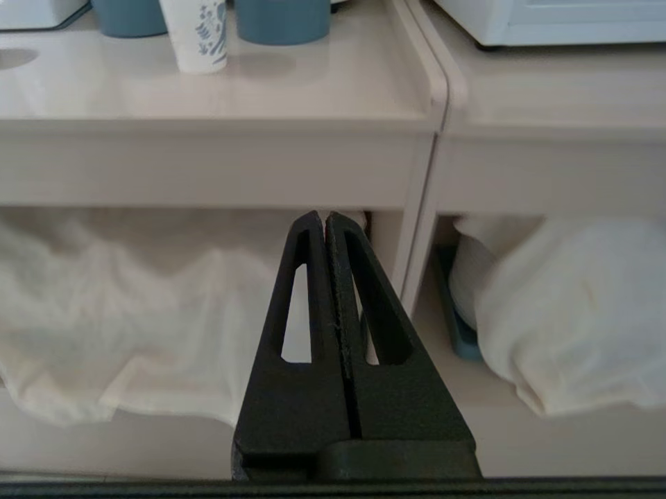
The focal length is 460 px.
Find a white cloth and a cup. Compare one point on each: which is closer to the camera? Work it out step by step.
White cloth: pixel (110, 299), depth: about 71.8 cm
Cup: pixel (206, 44), depth: about 45.3 cm
Compare the depths: 45.3 < 71.8
Answer: cup
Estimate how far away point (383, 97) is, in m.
0.42
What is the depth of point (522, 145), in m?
0.40
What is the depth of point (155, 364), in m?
0.75
